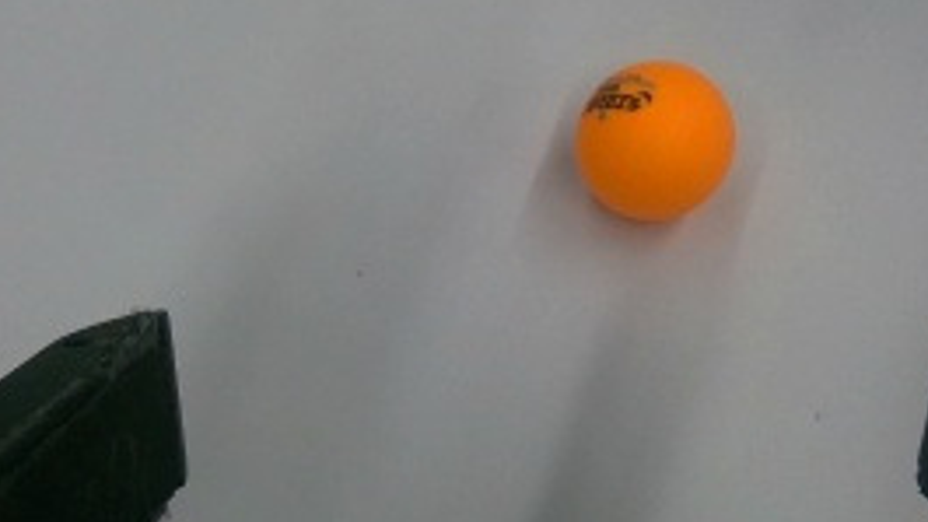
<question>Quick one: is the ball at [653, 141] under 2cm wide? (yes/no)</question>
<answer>No.</answer>
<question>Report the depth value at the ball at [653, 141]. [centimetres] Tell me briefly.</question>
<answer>The z-distance from the camera to the ball at [653, 141] is 18.1cm.</answer>
